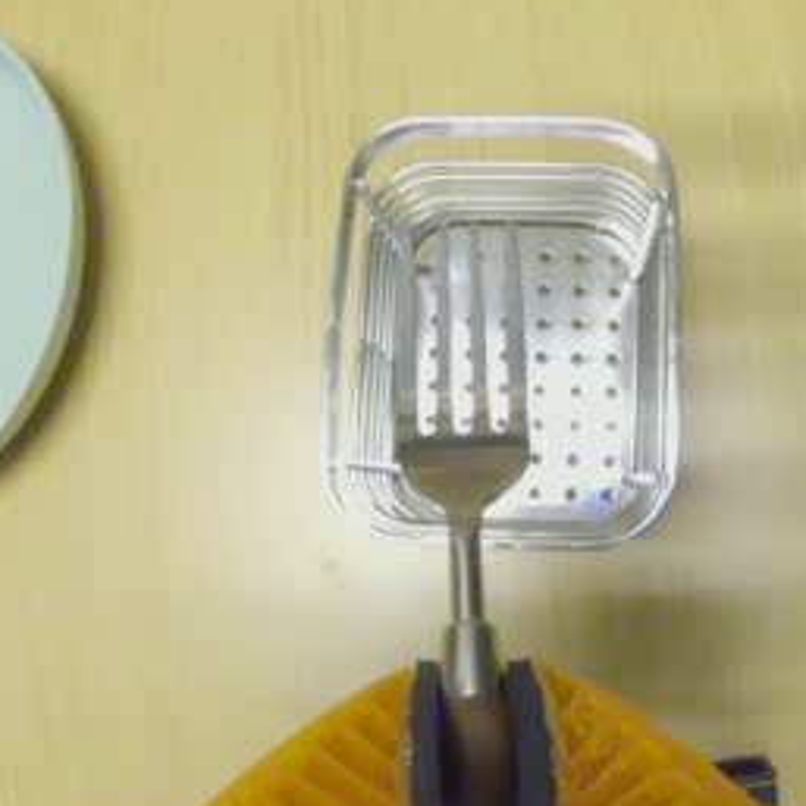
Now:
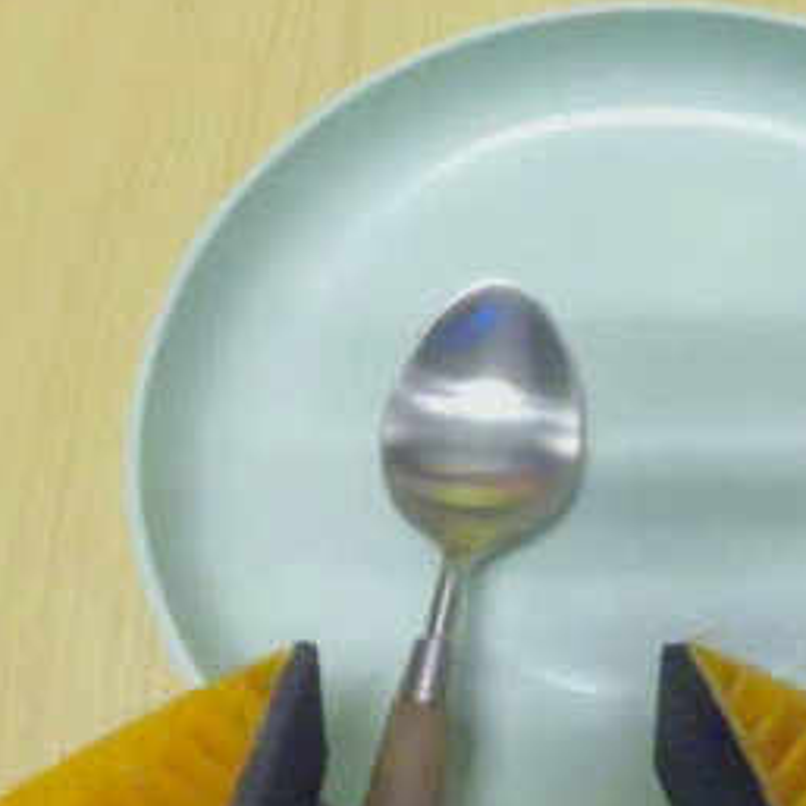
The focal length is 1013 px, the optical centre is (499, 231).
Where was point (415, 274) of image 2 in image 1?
out of view
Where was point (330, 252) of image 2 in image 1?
out of view
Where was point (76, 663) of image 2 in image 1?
out of view
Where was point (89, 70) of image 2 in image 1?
out of view
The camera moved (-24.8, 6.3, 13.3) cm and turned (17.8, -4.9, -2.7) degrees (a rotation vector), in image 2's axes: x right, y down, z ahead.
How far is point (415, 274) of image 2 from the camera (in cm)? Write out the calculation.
Match in image 1: out of view, so can't triangulate
Depth by eye ≈ 21.4 cm
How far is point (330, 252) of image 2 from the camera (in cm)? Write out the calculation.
Match in image 1: out of view, so can't triangulate
Depth by eye ≈ 21.3 cm
